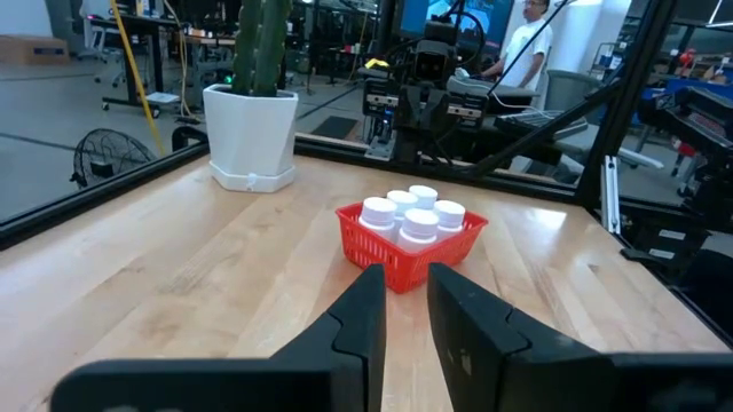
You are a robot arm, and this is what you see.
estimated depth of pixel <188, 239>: 41.7 centimeters
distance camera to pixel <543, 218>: 63.5 centimeters
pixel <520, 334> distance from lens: 6.3 centimeters
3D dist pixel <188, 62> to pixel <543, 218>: 494.5 centimeters
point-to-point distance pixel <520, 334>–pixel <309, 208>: 48.5 centimeters
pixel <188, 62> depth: 448.9 centimeters
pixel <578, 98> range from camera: 184.5 centimeters
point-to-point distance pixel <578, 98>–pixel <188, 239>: 198.9 centimeters
